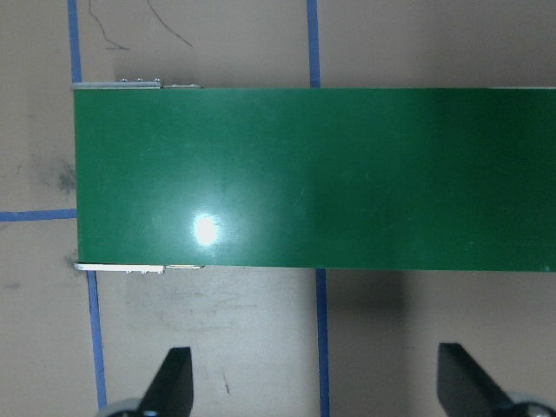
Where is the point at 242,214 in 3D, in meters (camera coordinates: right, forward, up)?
(-0.033, 0.344, -0.005)

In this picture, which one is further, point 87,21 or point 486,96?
point 87,21

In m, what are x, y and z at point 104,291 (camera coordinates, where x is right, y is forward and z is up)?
(-0.188, 0.426, -0.089)

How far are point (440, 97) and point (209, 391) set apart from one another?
36.6 centimetres

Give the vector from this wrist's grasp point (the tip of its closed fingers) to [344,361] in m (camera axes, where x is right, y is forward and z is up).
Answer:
(0.053, 0.256, -0.101)

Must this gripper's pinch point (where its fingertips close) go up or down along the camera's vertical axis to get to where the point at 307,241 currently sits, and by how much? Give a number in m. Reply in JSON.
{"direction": "up", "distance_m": 0.029}

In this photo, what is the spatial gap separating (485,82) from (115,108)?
34.4cm

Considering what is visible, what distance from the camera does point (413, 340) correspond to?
41.1 centimetres

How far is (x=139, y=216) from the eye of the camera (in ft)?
1.14

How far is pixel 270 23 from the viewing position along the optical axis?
0.40m

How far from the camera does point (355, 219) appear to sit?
1.110 feet

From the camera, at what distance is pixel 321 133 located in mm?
336

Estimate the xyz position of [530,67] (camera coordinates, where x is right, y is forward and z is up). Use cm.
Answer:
(24.0, 38.5, 13.6)

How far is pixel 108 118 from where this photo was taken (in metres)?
0.34

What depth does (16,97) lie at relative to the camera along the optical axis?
417 millimetres

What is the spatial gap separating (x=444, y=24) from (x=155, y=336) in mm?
430

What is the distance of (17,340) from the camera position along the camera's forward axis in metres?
0.44

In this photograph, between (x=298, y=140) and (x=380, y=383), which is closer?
(x=298, y=140)

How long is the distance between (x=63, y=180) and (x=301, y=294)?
27.5 centimetres

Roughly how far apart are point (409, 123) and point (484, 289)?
0.639 ft

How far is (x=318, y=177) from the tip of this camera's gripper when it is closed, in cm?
19.8

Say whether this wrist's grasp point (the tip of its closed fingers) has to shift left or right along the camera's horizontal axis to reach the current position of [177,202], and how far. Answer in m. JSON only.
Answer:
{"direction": "left", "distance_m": 0.101}

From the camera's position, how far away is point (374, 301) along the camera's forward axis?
41.0 centimetres

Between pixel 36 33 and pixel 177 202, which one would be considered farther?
pixel 36 33

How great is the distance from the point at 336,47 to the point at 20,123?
0.34 meters
